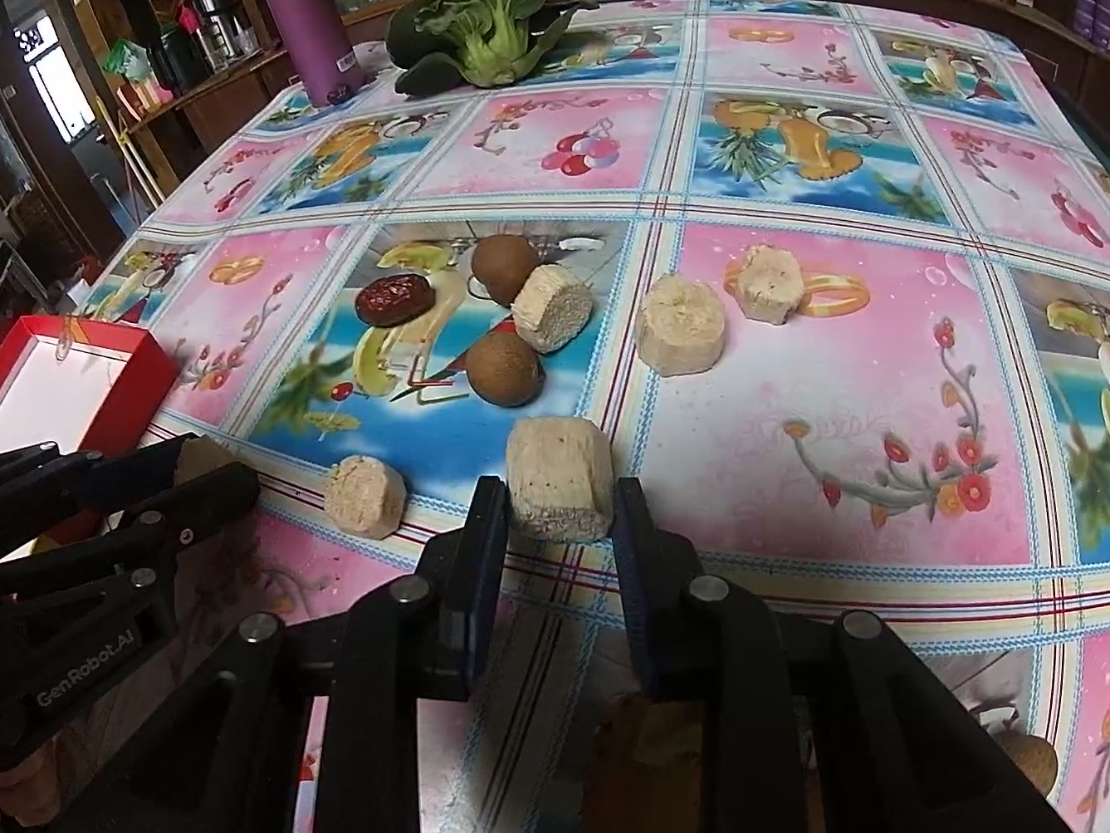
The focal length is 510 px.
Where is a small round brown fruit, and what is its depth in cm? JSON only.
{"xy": [502, 365], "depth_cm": 14.6}
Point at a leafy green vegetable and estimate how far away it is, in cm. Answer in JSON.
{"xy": [492, 24], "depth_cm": 30.2}
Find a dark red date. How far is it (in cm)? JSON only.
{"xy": [391, 301], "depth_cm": 18.6}
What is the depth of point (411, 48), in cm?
31.5
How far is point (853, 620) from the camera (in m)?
0.064
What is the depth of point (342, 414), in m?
0.169
